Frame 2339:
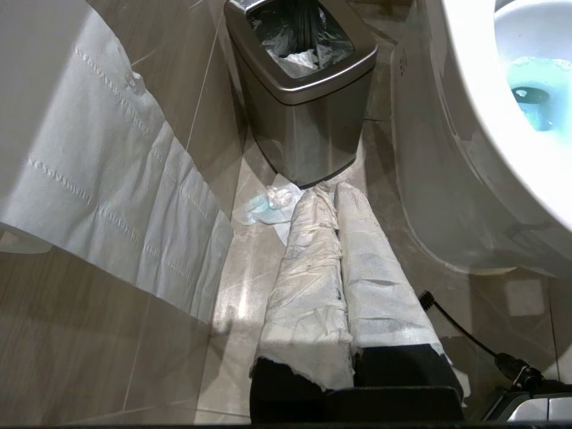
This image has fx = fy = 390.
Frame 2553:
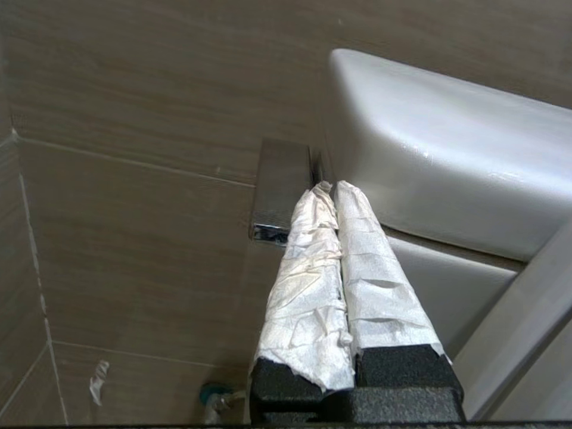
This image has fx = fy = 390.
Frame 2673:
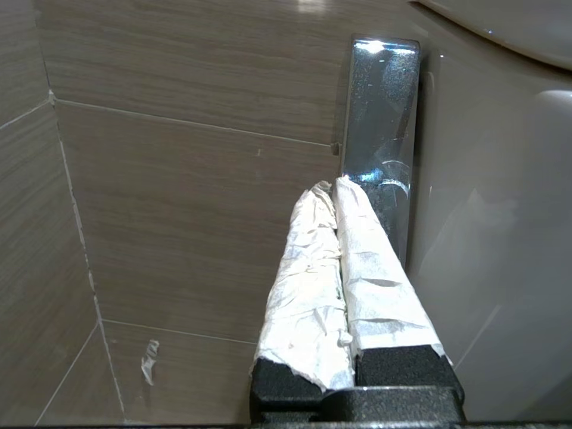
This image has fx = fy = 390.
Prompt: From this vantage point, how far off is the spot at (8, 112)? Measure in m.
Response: 0.356

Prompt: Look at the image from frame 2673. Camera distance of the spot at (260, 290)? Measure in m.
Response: 0.509

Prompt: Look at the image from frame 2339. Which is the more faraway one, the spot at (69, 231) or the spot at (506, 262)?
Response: spot at (506, 262)

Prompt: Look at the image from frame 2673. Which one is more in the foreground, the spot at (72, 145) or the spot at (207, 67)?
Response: spot at (207, 67)

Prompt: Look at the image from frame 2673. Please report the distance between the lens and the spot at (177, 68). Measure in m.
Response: 0.379

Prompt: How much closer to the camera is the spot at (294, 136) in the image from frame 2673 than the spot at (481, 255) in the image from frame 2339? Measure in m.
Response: 0.154

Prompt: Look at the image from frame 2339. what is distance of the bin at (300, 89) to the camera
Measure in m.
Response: 0.563

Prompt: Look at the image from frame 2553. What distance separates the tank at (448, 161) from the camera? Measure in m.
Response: 0.132

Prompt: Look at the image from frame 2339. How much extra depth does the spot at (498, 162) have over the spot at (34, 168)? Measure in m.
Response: 0.190

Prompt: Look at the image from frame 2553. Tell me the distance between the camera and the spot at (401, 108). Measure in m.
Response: 0.167

